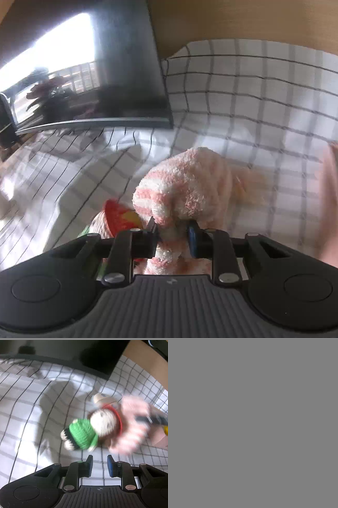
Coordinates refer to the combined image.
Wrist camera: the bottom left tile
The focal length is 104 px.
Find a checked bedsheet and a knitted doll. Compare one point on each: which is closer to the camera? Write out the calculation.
Checked bedsheet: pixel (29, 403), depth ≈ 17.7 cm
Knitted doll: pixel (94, 426), depth ≈ 20.5 cm
Depths: 17.7 < 20.5
Closer to the camera: checked bedsheet
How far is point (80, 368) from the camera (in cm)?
26.8
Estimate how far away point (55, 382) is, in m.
0.246
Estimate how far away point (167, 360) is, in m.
0.331
